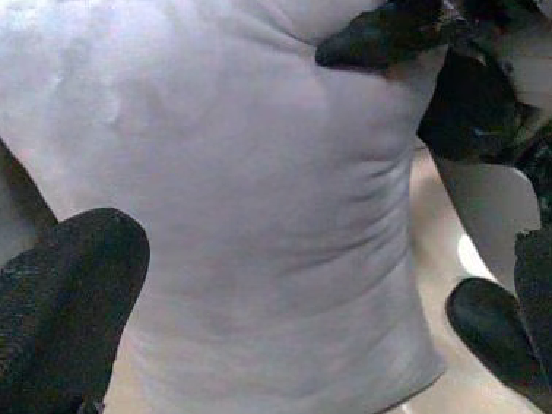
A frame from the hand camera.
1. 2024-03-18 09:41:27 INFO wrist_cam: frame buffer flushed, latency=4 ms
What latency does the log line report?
The log line reports a latency of 4 ms.
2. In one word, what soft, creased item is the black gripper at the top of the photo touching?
Pillow
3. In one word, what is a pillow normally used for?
Sleeping
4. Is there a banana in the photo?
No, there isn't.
5. In terms of depth, which comes first from the camera: the spot at pixel (224, 132) or the spot at pixel (63, 312)?
The spot at pixel (63, 312).
6. What's the camera's distance to the pillow at (227, 182)?
31.8 cm.
